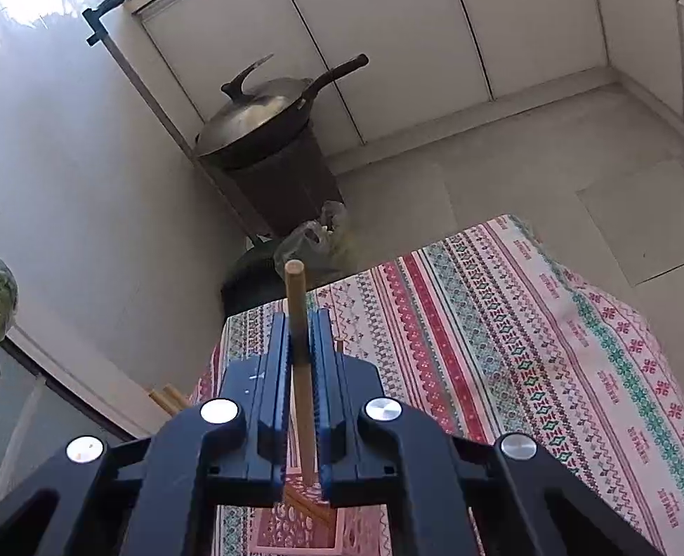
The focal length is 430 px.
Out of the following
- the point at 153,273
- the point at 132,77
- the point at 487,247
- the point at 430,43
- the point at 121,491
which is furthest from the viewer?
the point at 430,43

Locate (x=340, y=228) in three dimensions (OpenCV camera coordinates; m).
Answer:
(-0.002, -0.118, 1.032)

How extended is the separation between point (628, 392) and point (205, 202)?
40.41 inches

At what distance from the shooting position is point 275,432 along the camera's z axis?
0.085 m

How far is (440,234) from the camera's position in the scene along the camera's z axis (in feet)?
3.224

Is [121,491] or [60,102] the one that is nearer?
[121,491]

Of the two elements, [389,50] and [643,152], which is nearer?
[643,152]

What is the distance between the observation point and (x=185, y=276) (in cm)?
92.8

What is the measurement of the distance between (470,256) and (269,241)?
0.672 m

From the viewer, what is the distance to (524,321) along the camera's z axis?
1.452 ft

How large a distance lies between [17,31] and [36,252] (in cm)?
43.1

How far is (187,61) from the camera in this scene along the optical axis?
1015mm

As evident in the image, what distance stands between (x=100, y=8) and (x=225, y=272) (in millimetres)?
709

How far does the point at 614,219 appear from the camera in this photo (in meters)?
0.780

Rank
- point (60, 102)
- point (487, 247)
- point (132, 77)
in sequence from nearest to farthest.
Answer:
point (487, 247), point (60, 102), point (132, 77)

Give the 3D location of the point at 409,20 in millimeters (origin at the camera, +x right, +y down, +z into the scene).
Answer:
(185, -643, 947)

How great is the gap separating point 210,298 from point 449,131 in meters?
0.808

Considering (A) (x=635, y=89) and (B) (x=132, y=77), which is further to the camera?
(A) (x=635, y=89)

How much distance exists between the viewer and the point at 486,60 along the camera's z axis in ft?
3.339

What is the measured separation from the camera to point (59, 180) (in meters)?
0.619

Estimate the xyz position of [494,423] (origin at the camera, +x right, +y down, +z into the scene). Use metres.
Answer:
(0.150, 0.145, 0.390)

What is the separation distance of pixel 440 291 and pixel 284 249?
44.9 centimetres

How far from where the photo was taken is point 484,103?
1115 millimetres
